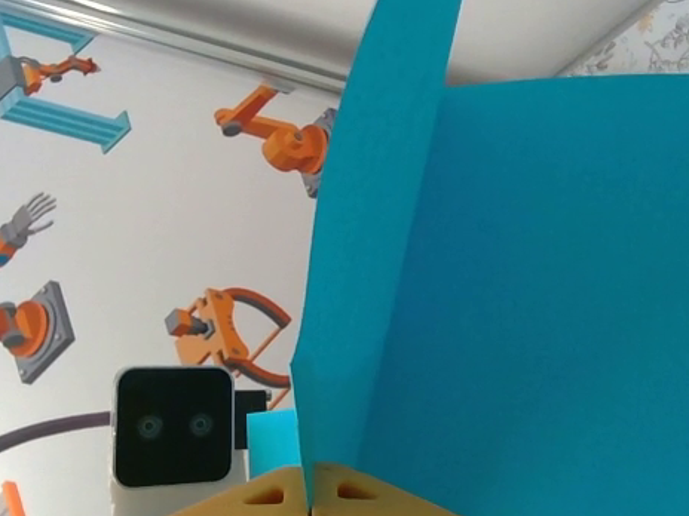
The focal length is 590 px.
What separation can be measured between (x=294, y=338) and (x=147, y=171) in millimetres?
281

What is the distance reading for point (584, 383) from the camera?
14.2 centimetres

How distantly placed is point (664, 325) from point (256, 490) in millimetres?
112

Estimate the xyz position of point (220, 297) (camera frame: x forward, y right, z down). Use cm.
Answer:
(72.3, -15.5, 4.9)

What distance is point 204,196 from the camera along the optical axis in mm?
739

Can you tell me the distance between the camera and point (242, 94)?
774mm

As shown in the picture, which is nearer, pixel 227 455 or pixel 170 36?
pixel 227 455

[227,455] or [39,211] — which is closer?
[227,455]

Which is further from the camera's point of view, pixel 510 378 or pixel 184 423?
pixel 184 423

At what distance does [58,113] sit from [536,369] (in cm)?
72.3

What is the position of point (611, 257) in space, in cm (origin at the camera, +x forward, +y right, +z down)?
(14.7, 6.5, 0.0)

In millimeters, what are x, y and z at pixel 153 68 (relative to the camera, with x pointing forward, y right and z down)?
(749, -247, -244)

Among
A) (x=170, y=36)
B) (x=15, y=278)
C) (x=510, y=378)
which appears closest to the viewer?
(x=510, y=378)

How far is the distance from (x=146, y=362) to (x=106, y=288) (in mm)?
102

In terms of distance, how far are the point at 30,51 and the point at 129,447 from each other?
2.248ft

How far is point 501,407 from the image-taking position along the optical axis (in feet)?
0.456

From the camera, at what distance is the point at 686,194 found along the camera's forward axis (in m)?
0.149

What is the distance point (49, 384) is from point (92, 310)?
0.322ft

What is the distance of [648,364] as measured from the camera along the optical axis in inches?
5.65

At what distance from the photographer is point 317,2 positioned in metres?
0.719

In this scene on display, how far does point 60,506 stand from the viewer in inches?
24.17

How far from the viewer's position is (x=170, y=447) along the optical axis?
20.1cm

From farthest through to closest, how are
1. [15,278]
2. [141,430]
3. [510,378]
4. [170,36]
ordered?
[170,36], [15,278], [141,430], [510,378]
